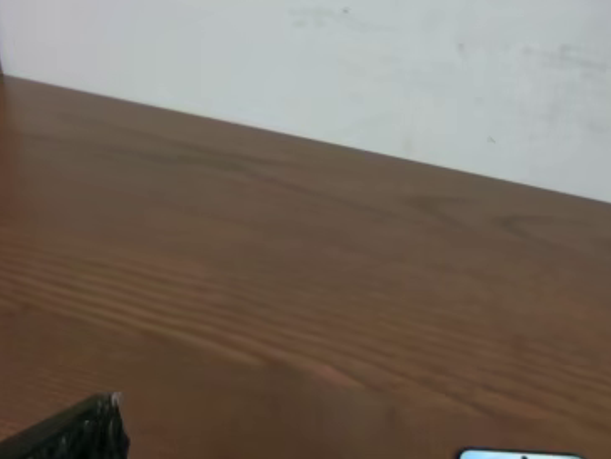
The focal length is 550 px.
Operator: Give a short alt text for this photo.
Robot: Wooden tabletop against a marked wall
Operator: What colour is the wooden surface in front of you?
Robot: The wooden surface is brown.
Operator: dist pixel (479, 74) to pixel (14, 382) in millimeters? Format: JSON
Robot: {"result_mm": 469}
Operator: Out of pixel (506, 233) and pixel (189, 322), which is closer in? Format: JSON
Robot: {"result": "pixel (189, 322)"}
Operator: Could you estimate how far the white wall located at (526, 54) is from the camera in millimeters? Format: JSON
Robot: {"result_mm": 518}
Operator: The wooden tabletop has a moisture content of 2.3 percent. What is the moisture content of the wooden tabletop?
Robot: The tabletop's moisture content is 2.3 percent.
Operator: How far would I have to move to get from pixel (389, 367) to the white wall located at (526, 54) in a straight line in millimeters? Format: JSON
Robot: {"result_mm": 363}
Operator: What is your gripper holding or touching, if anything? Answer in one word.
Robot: Nothing
